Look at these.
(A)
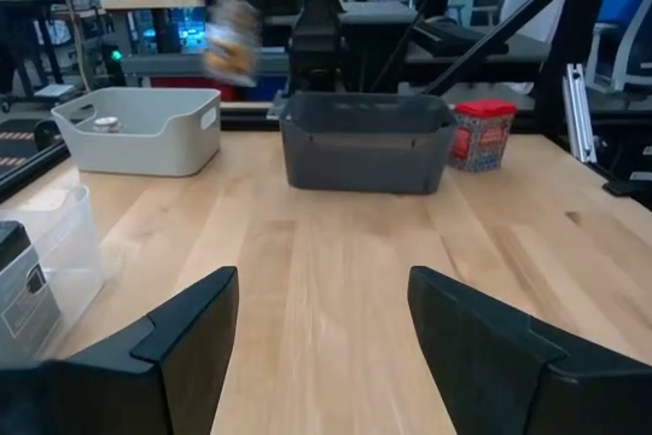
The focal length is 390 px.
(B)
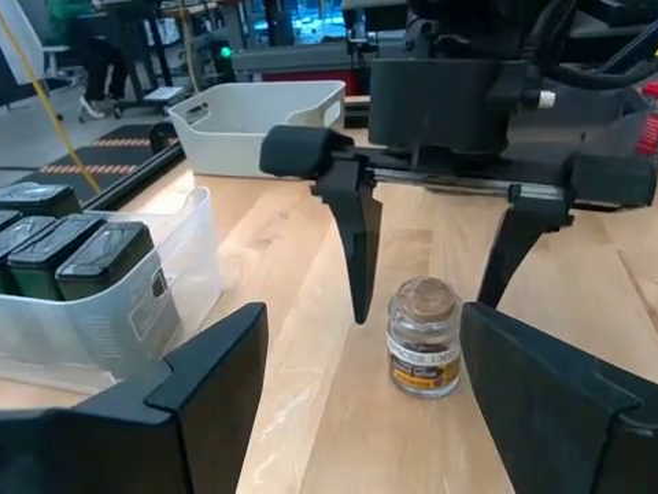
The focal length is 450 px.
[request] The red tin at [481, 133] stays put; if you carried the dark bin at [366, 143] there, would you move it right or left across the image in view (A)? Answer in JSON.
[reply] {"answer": "right"}
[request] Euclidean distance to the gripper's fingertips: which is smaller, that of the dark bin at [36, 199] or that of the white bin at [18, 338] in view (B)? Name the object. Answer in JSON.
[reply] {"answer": "white bin"}
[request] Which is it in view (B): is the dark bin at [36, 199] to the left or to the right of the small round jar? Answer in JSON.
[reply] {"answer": "left"}
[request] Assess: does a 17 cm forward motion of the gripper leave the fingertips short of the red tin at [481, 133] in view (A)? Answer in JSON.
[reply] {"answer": true}
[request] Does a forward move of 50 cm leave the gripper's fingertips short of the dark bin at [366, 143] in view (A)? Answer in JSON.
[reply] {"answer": false}
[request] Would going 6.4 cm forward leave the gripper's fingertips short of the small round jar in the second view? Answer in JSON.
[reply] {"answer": true}
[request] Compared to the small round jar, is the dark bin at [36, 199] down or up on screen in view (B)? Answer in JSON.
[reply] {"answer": "up"}
